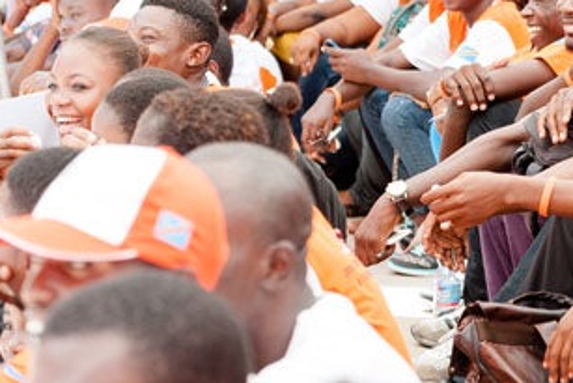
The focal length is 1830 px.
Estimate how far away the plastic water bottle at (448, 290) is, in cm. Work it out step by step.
Edge pixels: (442, 266), (439, 315)
Physical size ~ 16.4 cm
Apparent size = sqrt((442 - 439)**2 + (315 - 266)**2) = 49 px
Depth = focal length * physical size / apparent size = 1830 * 16.4 / 49 = 612.5 cm
